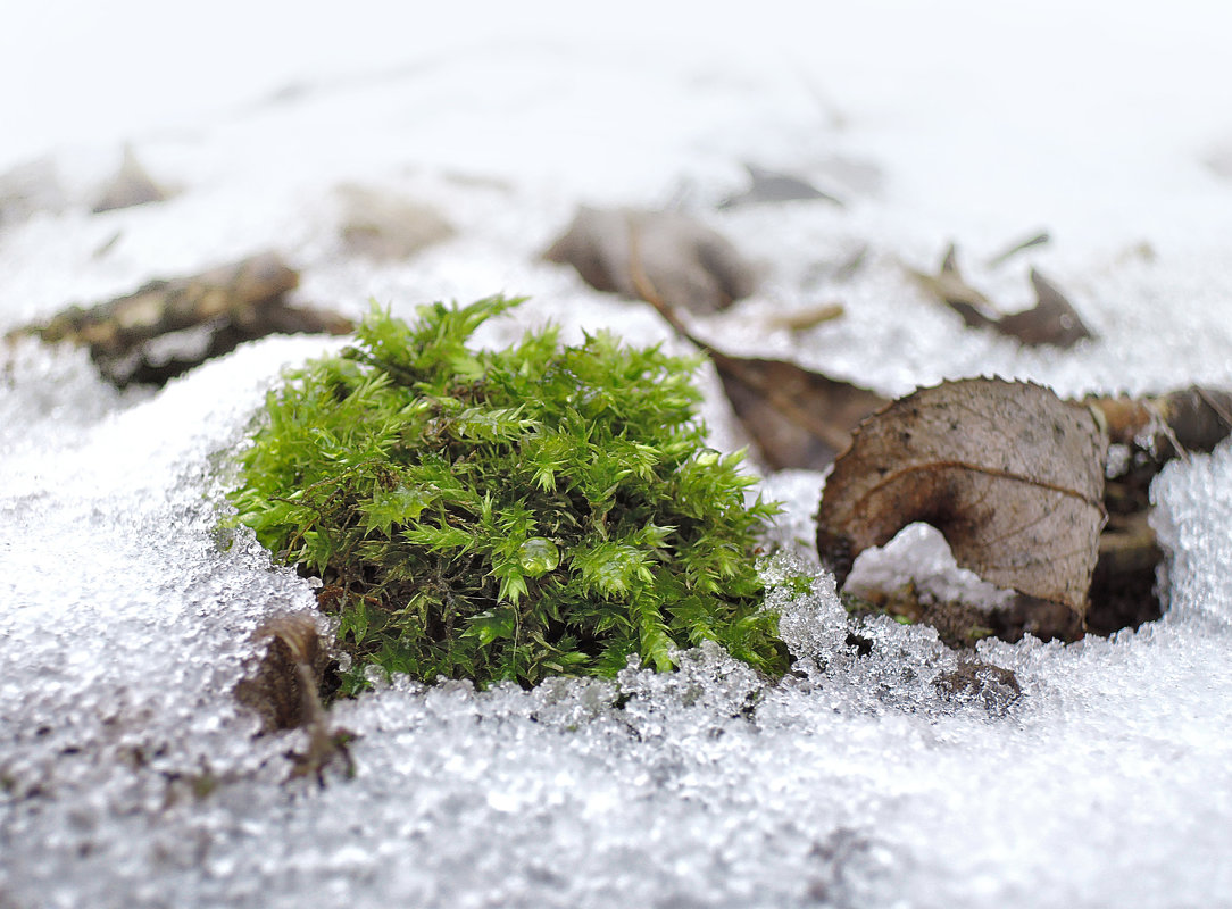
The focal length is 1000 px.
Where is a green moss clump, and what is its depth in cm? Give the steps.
Pixel: (507, 503)
Endpoints: (255, 444), (752, 568)
Apparent size = √((752 - 255)² + (568 - 444)²) = 512 px
Real size ≈ 7.3 cm
Distance from the camera = focal length × real size / apparent size = 1000 × 7.3 / 512 = 14.3 cm
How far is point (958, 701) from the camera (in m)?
0.139
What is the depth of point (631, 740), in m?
0.122
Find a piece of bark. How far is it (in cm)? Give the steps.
Pixel: (186, 320)
Endpoints: (9, 335), (349, 320)
Apparent size = √((349 - 9)² + (335 - 320)²) = 340 px
Real size ≈ 7.4 cm
Distance from the camera = focal length × real size / apparent size = 1000 × 7.4 / 340 = 21.8 cm
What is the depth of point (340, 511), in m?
0.141
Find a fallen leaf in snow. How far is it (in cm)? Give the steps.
Pixel: (977, 485)
Endpoints: (834, 470), (1100, 498)
Apparent size = √((1100 - 834)² + (498 - 470)²) = 267 px
Real size ≈ 4.2 cm
Distance from the camera = focal length × real size / apparent size = 1000 × 4.2 / 267 = 15.7 cm
